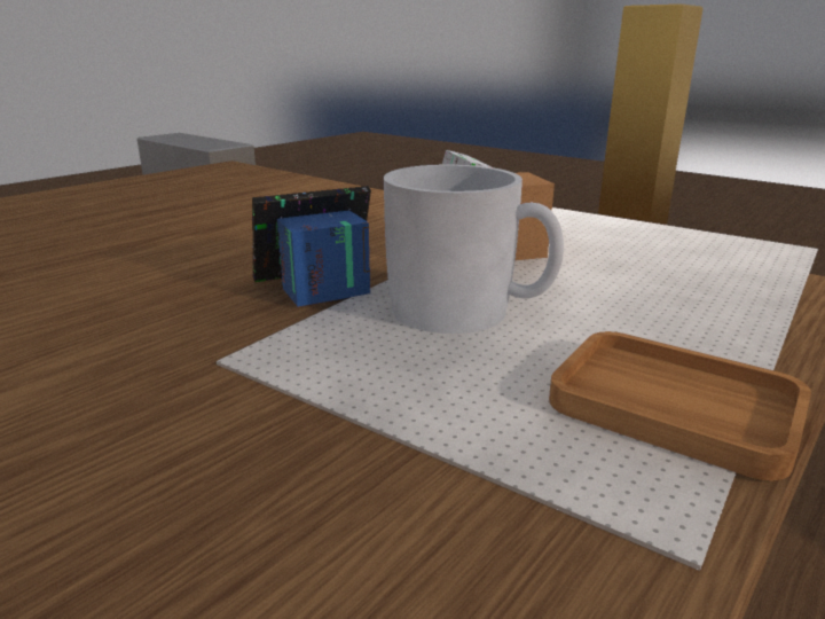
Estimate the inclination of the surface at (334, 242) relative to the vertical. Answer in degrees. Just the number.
0
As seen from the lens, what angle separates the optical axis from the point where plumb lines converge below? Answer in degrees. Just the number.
67
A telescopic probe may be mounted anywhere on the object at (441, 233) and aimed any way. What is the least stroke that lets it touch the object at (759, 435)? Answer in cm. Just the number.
5.1
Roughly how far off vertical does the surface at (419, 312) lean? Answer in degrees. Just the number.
6
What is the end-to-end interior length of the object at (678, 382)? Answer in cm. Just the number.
11.6
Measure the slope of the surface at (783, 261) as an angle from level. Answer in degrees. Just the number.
0
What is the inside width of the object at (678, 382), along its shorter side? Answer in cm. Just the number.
8.3
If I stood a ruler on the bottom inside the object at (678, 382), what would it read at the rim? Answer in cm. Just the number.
1.0
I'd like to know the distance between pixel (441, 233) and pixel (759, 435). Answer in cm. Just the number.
21.8
